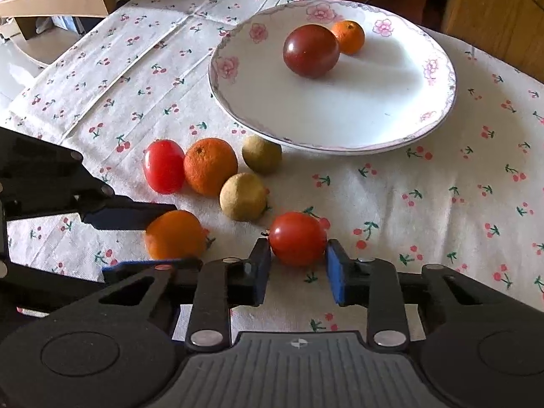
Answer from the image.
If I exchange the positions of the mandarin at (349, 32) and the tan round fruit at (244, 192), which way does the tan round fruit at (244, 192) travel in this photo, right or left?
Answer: right
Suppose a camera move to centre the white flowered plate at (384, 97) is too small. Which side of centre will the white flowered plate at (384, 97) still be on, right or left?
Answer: right
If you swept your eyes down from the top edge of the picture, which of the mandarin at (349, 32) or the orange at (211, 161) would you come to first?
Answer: the mandarin
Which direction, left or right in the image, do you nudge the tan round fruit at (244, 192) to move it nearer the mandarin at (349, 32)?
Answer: right
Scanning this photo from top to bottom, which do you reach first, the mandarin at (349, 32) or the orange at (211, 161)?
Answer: the mandarin
